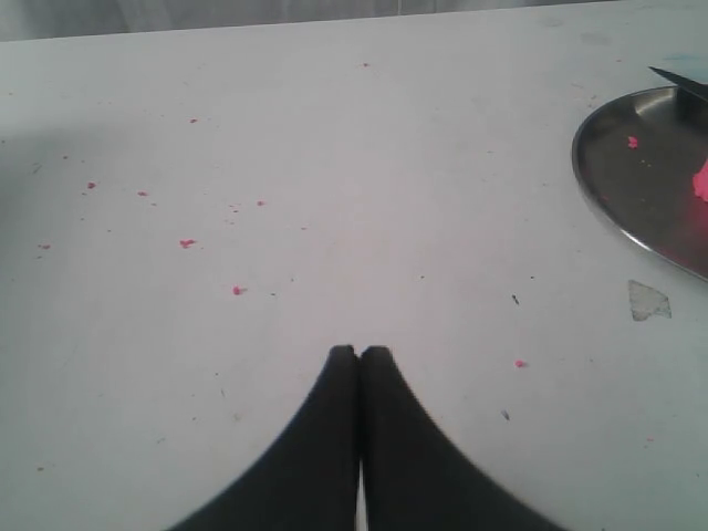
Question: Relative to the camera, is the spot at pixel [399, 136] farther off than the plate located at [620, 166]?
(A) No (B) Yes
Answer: (B)

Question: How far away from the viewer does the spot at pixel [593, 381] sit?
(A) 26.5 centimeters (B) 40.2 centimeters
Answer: (A)

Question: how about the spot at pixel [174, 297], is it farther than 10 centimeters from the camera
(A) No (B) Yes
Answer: (B)

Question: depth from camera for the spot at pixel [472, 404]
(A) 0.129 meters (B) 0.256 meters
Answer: (B)

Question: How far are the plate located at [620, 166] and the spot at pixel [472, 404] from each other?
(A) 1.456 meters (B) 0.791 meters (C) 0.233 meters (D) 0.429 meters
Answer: (C)

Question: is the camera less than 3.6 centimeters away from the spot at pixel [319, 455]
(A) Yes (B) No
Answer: (B)

